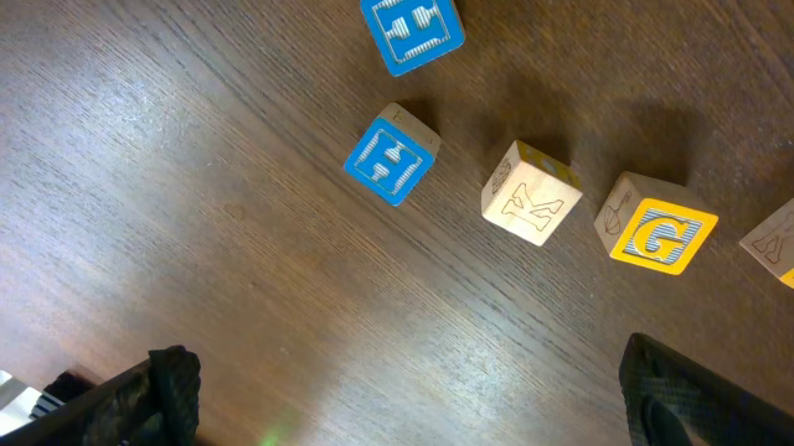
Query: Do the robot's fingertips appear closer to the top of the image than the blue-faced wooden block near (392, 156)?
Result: No.
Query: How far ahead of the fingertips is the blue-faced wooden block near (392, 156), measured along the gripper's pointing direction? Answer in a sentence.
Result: The forward offset of the blue-faced wooden block near (392, 156) from the gripper's fingertips along the approach axis is 93 millimetres.
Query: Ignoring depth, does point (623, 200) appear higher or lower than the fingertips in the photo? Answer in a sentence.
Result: Point (623, 200) is higher in the photo.
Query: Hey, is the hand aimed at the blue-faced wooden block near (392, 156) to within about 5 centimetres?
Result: yes
